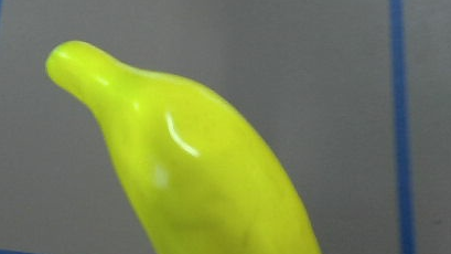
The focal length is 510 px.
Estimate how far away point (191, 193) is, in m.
0.115
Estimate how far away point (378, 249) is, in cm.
37.0
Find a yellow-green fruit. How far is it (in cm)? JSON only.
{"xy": [217, 205], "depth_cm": 11.5}
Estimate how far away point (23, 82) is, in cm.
52.0
